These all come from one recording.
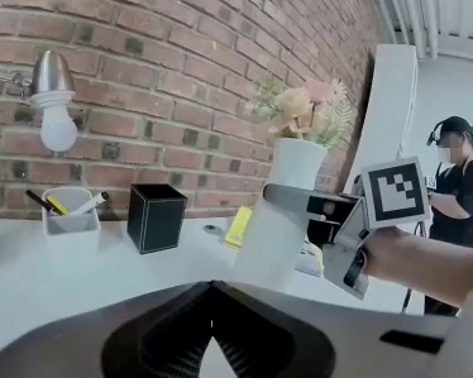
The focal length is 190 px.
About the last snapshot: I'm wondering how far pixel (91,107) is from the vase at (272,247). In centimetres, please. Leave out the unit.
42.0

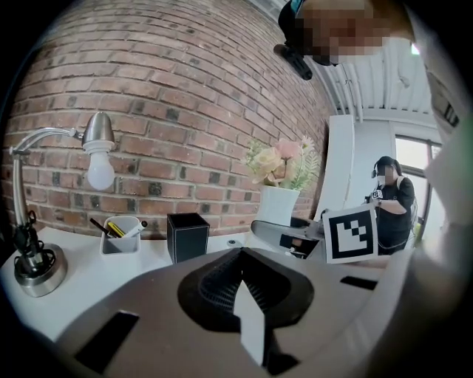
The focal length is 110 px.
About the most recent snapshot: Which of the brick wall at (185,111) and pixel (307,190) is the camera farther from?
pixel (307,190)

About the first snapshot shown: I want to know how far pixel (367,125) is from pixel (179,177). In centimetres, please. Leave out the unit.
120.5

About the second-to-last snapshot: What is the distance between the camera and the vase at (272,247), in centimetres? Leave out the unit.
25.4

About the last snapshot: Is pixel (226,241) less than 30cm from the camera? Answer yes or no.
No.

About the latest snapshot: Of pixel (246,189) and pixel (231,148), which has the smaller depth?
pixel (231,148)

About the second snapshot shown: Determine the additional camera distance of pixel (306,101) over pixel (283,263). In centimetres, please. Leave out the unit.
60.9

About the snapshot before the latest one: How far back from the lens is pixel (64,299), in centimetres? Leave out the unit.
17.7

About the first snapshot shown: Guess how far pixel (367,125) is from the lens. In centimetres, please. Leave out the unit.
108.9

